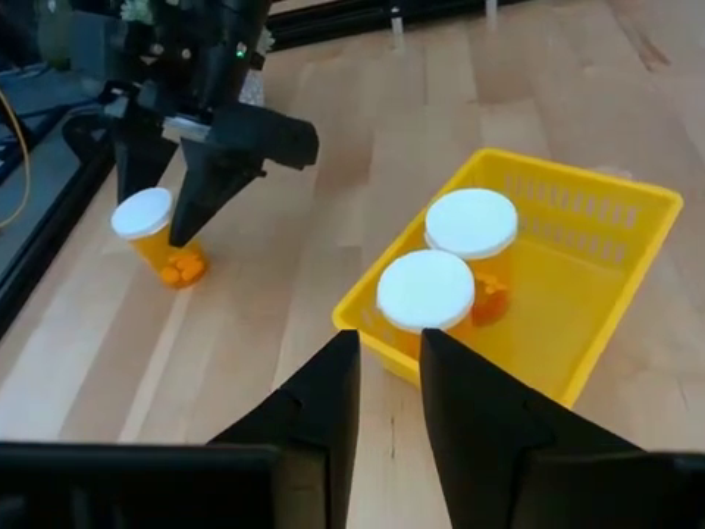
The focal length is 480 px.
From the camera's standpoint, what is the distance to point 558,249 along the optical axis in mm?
295

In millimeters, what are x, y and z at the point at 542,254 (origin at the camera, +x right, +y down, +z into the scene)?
(117, -6, 297)

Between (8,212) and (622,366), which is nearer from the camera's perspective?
(622,366)

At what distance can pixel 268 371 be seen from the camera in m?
0.28

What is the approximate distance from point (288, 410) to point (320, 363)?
1.8 cm

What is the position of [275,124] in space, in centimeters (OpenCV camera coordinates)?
(-4.4, -8.0, 26.9)

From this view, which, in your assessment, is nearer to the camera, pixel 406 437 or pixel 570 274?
pixel 406 437

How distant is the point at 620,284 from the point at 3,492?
0.30m

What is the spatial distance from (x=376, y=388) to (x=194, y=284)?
16.5 cm

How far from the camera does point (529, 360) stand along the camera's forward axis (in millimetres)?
253

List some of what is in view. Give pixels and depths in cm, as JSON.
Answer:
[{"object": "basket", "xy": [598, 221], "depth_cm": 26.9}]

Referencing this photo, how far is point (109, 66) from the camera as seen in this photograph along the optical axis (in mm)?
267

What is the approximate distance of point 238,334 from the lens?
1.015ft

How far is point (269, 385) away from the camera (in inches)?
10.94

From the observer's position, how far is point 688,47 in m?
0.41

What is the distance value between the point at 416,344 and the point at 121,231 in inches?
8.40

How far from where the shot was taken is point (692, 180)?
314 millimetres

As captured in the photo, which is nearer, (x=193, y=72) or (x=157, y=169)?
(x=193, y=72)
